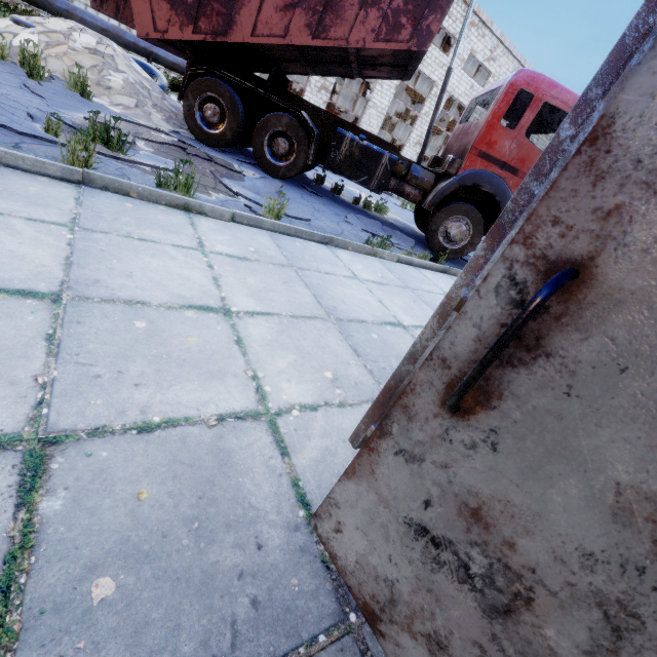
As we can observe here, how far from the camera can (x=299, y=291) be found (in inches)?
132

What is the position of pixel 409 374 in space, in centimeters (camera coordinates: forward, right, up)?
(164, 40, -23)

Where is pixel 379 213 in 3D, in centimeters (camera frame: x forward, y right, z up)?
(970, 150, 341)

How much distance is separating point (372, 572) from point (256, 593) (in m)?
0.43

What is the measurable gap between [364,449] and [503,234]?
3.18 feet

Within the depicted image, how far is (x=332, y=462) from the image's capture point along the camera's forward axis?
1.79 meters

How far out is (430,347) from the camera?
1563 millimetres

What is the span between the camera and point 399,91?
39625 millimetres

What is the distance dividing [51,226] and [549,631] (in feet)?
11.4

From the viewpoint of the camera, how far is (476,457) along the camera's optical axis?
85 centimetres

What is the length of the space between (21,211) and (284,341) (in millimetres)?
2230

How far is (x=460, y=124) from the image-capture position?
8344 millimetres

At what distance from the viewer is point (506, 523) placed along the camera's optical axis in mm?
802

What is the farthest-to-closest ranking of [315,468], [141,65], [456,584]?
[141,65]
[315,468]
[456,584]

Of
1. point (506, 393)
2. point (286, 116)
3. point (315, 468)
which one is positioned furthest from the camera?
point (286, 116)

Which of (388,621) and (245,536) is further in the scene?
(245,536)

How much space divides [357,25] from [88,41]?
576 centimetres

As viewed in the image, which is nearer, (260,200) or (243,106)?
(260,200)

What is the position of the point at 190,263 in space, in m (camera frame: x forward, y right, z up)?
(2.90, -1.22, 0.58)

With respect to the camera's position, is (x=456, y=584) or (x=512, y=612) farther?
(x=456, y=584)

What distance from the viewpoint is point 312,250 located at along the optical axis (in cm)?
453

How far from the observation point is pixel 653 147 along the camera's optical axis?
0.58m

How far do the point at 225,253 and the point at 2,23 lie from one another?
8.25 metres
